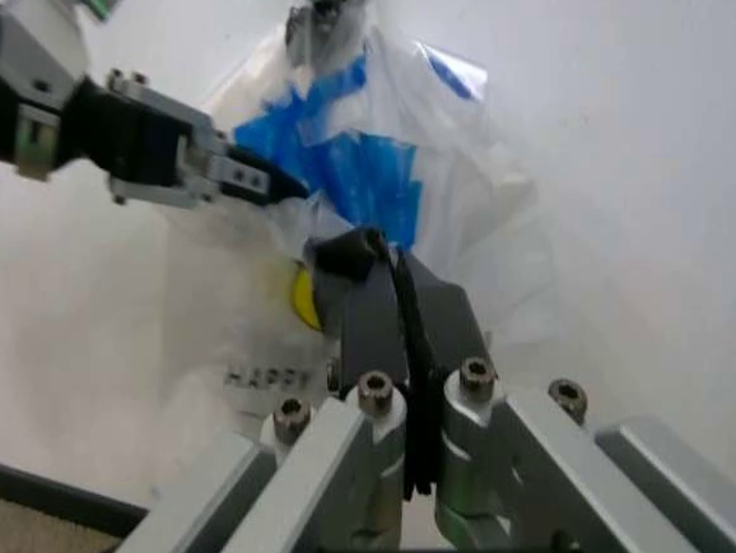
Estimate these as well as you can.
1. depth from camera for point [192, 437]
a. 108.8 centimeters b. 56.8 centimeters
b
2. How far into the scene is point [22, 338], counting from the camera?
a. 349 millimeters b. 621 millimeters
b
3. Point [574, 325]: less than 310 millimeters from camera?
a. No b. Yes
a
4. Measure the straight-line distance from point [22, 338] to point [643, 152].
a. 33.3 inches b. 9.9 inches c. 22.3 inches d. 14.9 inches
a
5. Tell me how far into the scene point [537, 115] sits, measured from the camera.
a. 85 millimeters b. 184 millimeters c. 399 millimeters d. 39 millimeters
c
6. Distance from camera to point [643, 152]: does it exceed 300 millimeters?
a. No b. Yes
b
